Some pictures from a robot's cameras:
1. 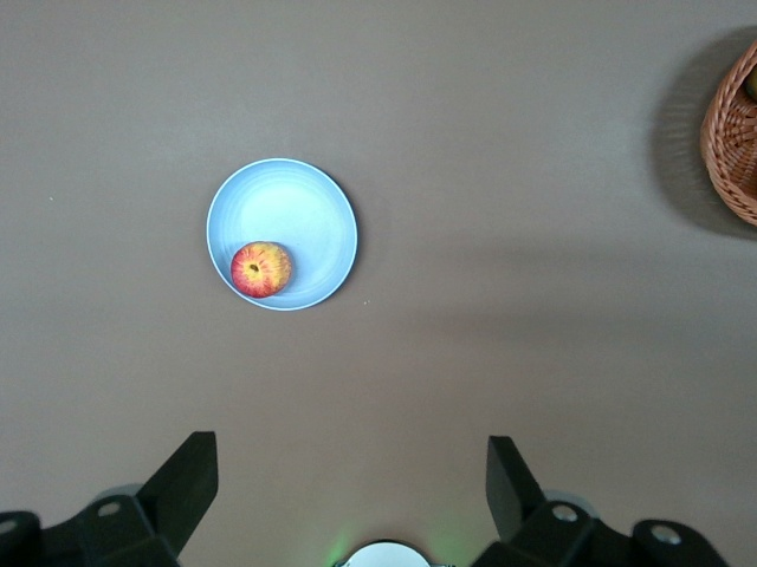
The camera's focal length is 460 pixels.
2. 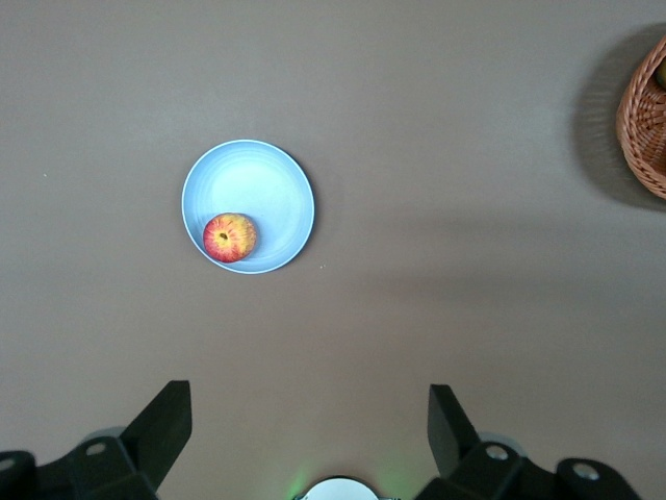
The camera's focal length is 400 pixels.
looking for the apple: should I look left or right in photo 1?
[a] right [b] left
[b]
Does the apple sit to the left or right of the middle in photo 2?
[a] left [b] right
[a]
